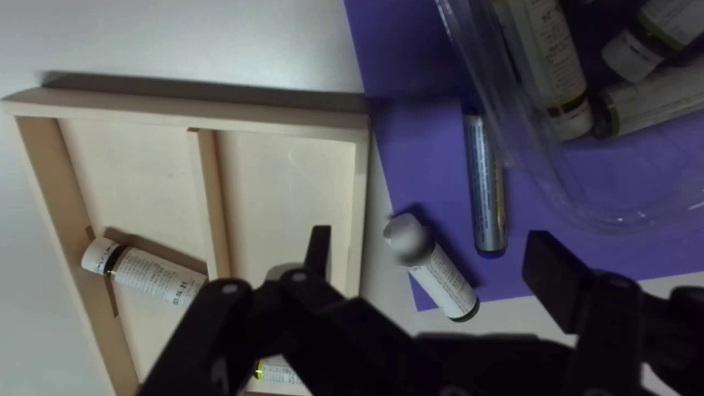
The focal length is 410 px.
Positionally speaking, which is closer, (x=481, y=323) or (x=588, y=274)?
(x=588, y=274)

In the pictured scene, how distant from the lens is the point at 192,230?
10.19 inches

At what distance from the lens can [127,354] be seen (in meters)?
0.324

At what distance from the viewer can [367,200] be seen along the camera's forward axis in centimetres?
24.3

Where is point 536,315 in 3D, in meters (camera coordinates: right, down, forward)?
(0.129, 0.082, 0.284)

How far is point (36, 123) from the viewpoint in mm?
215

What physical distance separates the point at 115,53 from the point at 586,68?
0.754 feet

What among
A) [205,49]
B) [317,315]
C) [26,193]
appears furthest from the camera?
[26,193]

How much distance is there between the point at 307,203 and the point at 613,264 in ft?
0.645

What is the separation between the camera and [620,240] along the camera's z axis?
0.246 meters

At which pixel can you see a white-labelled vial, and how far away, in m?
(444, 284), 0.240 m

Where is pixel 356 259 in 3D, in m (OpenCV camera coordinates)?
(0.003, 0.037, 0.243)

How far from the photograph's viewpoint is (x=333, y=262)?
0.266 m

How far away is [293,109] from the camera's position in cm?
21.6

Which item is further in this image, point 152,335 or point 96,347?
point 152,335

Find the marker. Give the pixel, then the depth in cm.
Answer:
(488, 193), 22.1 cm

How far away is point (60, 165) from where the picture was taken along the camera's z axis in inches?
9.20

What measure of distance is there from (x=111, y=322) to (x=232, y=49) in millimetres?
222

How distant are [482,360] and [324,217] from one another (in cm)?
16.9
